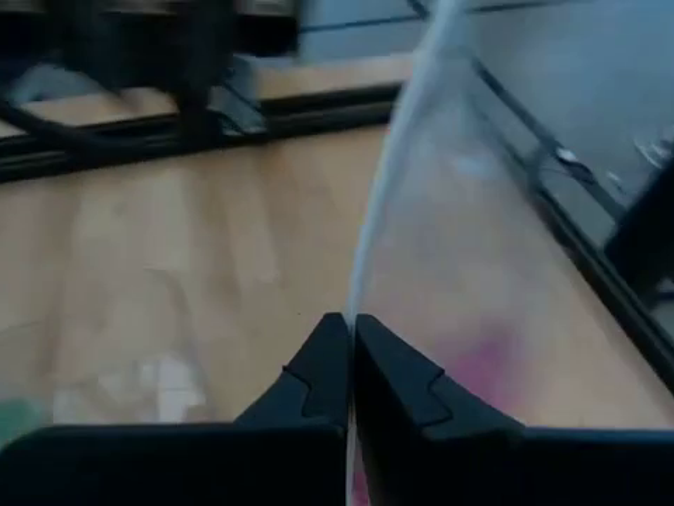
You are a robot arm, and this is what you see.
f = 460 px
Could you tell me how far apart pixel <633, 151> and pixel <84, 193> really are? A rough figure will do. around 2.18m
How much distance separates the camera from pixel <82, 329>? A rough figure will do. around 0.41m
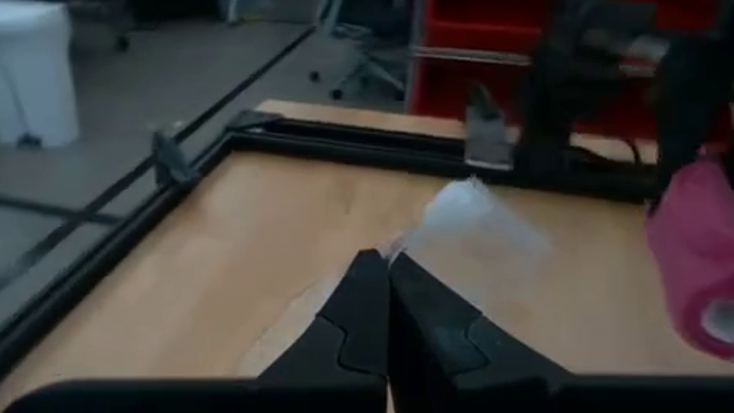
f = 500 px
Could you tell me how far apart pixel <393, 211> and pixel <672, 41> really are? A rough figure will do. around 0.29m
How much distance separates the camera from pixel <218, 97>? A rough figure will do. around 2.96m
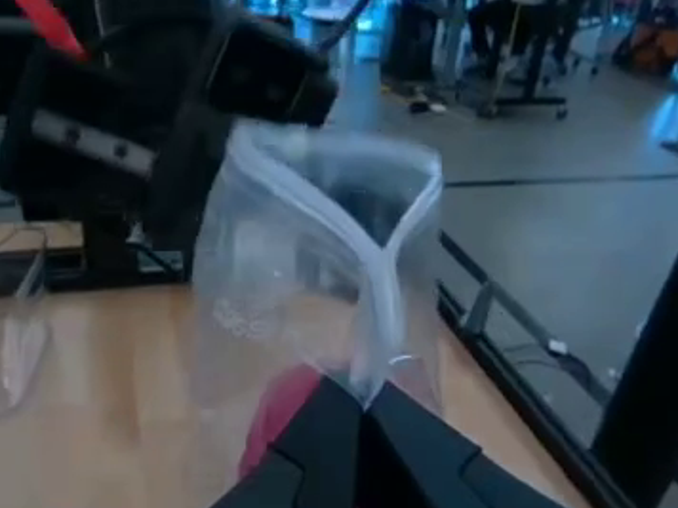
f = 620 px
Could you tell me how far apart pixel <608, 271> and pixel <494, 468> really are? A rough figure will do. around 2.92m
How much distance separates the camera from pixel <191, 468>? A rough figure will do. around 0.48m
